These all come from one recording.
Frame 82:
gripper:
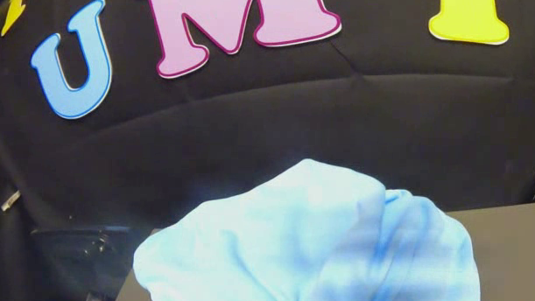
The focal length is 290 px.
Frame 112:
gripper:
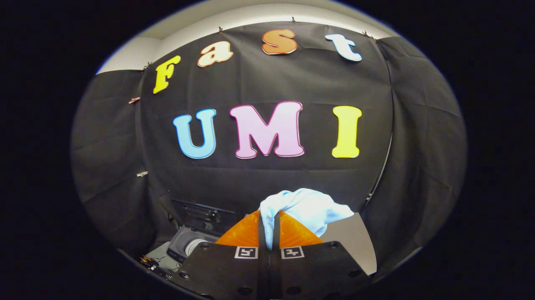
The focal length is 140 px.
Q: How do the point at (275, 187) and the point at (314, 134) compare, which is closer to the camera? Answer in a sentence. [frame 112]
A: Weighing the point at (275, 187) against the point at (314, 134) for camera distance, the nearer is the point at (314, 134).
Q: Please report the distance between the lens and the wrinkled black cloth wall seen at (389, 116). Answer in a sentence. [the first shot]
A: From where the picture was taken, the wrinkled black cloth wall seen at (389, 116) is about 0.493 m away.
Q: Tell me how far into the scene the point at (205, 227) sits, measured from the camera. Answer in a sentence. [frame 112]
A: Seen from the camera, the point at (205, 227) lies at a depth of 0.491 m.
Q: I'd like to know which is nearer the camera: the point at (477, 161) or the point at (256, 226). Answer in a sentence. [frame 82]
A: Of the point at (477, 161) and the point at (256, 226), the lower depth value goes to the point at (256, 226).
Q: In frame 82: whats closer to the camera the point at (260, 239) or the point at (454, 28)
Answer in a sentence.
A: Checking the point at (260, 239) against the point at (454, 28), the one with less depth is the point at (260, 239).
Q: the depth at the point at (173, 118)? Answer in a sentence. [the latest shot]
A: By my estimate, the point at (173, 118) is 0.689 m from the camera.
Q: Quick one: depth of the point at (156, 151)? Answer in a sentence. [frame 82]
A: In camera coordinates, the point at (156, 151) has a depth of 0.638 m.
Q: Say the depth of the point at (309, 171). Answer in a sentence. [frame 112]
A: The camera sees the point at (309, 171) at a depth of 0.694 m.
